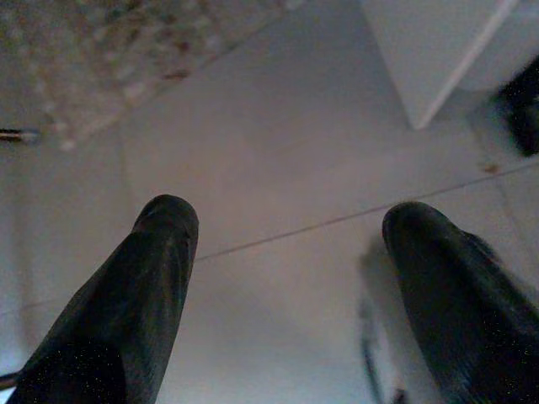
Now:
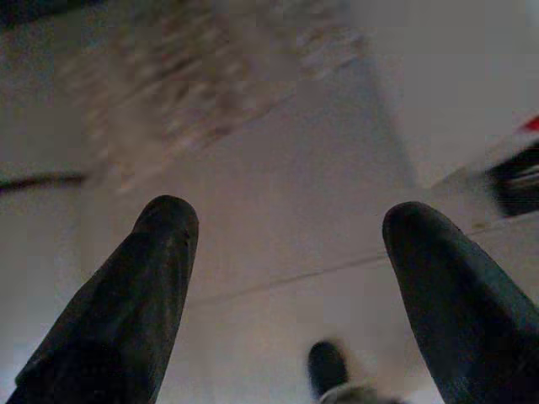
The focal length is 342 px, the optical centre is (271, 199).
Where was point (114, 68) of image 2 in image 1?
[59, 13]
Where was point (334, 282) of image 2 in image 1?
[313, 243]
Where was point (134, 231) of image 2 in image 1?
on the gripper
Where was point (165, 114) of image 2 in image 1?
[116, 60]
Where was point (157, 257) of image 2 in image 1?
on the gripper
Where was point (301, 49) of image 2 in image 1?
out of view
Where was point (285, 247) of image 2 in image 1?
[253, 204]
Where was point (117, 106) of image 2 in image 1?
[63, 55]
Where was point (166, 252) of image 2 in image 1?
on the gripper
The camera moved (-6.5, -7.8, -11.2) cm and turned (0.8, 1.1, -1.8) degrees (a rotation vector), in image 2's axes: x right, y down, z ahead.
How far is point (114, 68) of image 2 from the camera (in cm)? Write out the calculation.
Same point in image 1: (59, 13)
Lens distortion: small
Corrected for the turn = (59, 13) rotated by (-0.8, -1.1, 1.8) degrees = (57, 10)
Shift in y = 10 − 68 = -58 px
Pixels from centre = 10 − 199 = -189 px
Depth = (focal length × move down − pixels from centre × move ahead) / shift = (342 × (-7.8) − (-189) × (-11.2)) / (-58) = (-2667.6 − 2116.8) / (-58) = -4784.4 / (-58) = 82.5 cm
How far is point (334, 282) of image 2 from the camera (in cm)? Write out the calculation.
Same point in image 1: (313, 243)
Lens distortion: small
Corrected for the turn = (313, 243) rotated by (-0.8, -1.1, 1.8) degrees = (305, 249)
Shift in y = 249 − 282 = -33 px
Pixels from centre = 249 − 199 = 50 px
Depth = (focal length × move down − pixels from centre × move ahead) / shift = (342 × (-7.8) − 50 × (-11.2)) / (-33) = (-2667.6 − (-560)) / (-33) = -2107.6 / (-33) = 63.9 cm
